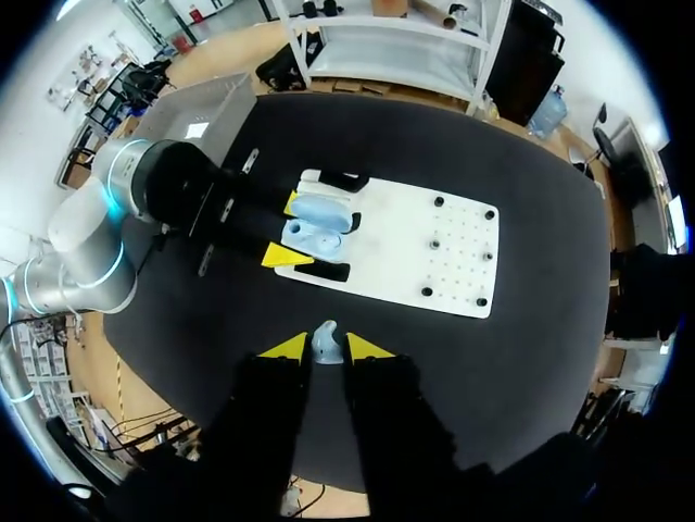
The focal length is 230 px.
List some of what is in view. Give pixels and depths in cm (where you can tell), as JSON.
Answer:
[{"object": "case", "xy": [323, 224], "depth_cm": 16.8}, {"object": "small pale blue earbud", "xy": [327, 342]}]

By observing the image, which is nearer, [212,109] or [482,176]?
[482,176]

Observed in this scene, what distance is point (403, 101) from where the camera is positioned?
1.099 feet

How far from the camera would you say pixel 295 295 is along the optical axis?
294 mm

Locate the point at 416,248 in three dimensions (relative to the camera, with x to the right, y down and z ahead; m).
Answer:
(0.104, -0.006, 0.279)

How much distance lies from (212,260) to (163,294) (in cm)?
13.5

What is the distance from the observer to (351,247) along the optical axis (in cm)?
29.2

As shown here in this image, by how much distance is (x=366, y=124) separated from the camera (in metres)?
0.333

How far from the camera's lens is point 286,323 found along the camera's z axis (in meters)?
0.288

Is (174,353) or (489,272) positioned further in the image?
(174,353)

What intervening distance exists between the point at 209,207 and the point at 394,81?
1.445 m

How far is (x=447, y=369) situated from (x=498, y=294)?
12.3 cm

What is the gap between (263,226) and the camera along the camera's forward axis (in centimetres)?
32.0

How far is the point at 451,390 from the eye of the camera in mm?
239

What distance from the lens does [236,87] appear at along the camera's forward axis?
30.3cm

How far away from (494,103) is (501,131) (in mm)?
1214

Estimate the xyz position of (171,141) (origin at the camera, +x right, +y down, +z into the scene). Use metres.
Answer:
(-0.128, -0.088, 0.131)
